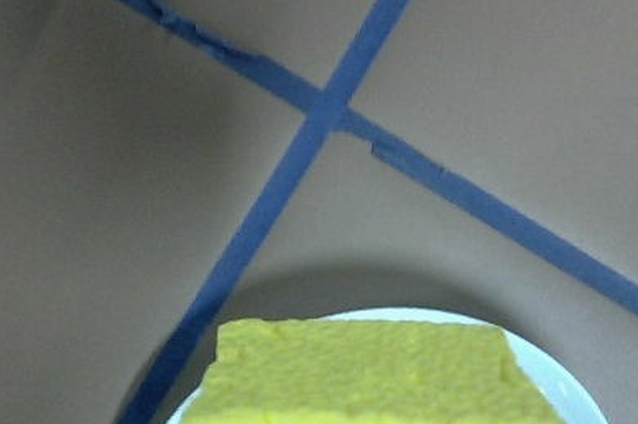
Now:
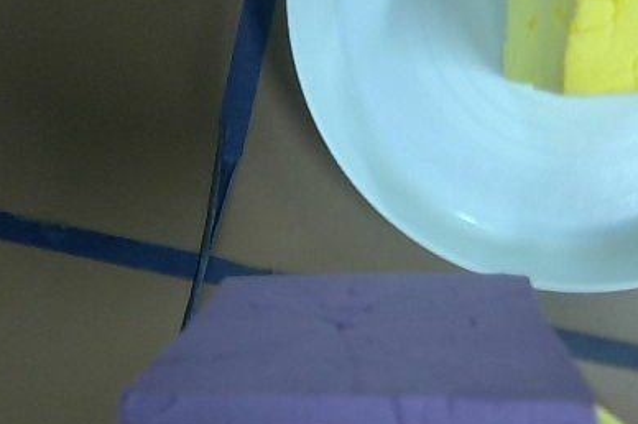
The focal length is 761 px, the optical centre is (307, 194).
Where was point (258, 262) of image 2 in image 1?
out of view
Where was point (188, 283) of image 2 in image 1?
out of view
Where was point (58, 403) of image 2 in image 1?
out of view
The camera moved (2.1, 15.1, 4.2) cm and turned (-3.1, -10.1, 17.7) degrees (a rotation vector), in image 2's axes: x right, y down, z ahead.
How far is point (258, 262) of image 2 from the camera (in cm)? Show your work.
In image 1: out of view, so can't triangulate
Depth by eye ≈ 26.4 cm
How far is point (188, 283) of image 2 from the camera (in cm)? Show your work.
In image 1: out of view, so can't triangulate
Depth by eye ≈ 26.5 cm
